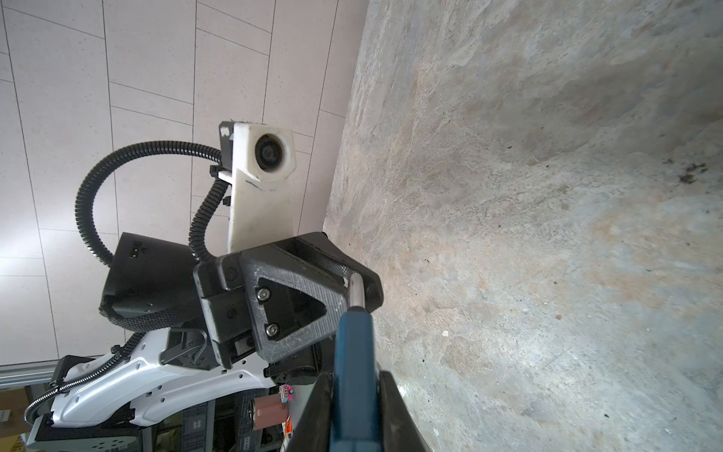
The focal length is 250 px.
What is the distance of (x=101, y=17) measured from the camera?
420 mm

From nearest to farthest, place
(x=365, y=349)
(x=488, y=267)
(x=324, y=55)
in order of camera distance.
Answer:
(x=365, y=349) < (x=488, y=267) < (x=324, y=55)

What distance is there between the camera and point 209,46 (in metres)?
0.484

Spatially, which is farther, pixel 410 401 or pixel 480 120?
pixel 410 401

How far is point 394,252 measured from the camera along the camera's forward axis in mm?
386

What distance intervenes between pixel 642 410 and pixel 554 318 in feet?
0.207

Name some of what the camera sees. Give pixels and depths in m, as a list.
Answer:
- table (547, 234): 0.210 m

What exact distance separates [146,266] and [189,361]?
0.411 ft

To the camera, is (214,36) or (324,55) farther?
(324,55)

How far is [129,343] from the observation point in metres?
0.274

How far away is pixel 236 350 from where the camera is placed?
16.3 cm

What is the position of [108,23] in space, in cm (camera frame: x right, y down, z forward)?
(-40.0, -34.7, 42.5)

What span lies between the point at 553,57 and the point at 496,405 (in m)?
0.291

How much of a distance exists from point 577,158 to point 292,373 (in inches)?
16.20

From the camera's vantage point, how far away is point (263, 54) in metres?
0.520

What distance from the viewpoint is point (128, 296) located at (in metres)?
0.183

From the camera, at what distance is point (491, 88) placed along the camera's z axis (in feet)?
0.856

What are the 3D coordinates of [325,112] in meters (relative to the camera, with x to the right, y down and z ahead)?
(-0.056, -0.296, 0.607)
